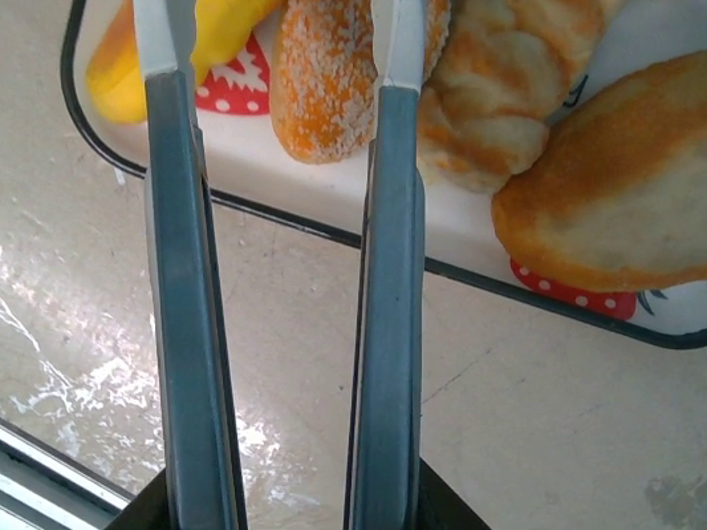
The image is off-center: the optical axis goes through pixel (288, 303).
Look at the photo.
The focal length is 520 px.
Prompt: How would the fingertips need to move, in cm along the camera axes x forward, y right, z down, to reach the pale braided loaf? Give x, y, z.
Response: [10.8, 8.3, -11.5]

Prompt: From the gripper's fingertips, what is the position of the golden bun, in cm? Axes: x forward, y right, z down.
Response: [10.6, 12.8, -7.7]

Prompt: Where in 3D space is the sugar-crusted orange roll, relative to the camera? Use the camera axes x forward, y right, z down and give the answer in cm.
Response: [19.5, 1.5, -7.8]

